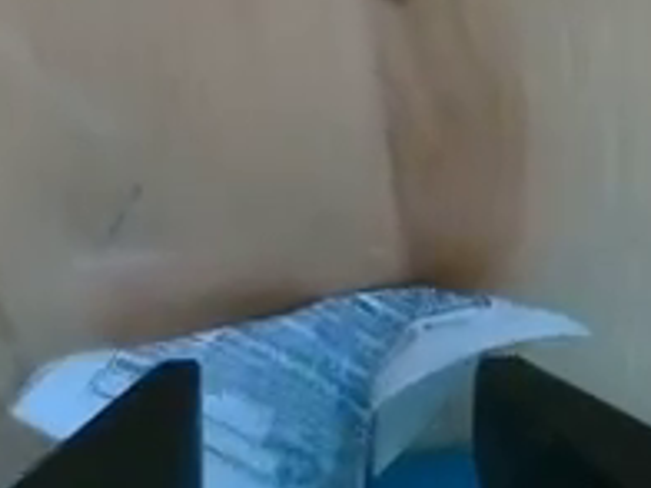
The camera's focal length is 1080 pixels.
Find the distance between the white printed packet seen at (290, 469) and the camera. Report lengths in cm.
Roughly 12.5 centimeters.
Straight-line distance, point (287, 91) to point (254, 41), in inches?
roughly 0.3 inches
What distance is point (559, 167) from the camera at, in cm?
That's 11.8 centimeters.
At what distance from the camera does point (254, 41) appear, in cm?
Estimated at 10.5 centimeters.
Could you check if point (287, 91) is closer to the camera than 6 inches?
Yes
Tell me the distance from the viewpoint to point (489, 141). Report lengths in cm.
11.5 centimeters from the camera.
